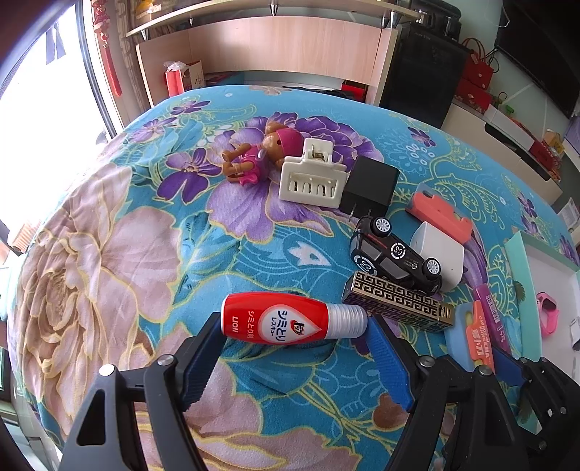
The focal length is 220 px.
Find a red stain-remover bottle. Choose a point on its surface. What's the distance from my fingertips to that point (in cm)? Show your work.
Where the fingertips would meet: at (293, 313), depth ≈ 13.1 cm
Red stain-remover bottle: at (256, 316), depth ≈ 10.1 cm
Ahead = object depth - fingertip depth = 10.1 - 13.1 = -3.0 cm
Right of the fingertips ≈ -1.7 cm
Down from the fingertips ≈ -0.6 cm
Total distance = √(ahead² + right² + down²) = √((-3.0)² + (-1.7)² + (-0.6)²) = 3.5 cm
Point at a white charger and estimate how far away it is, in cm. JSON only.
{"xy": [430, 242], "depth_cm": 14.2}
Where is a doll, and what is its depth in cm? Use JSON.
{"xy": [282, 141], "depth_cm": 17.8}
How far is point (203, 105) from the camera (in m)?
0.28
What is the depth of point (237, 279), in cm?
14.3
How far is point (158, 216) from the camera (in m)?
0.17
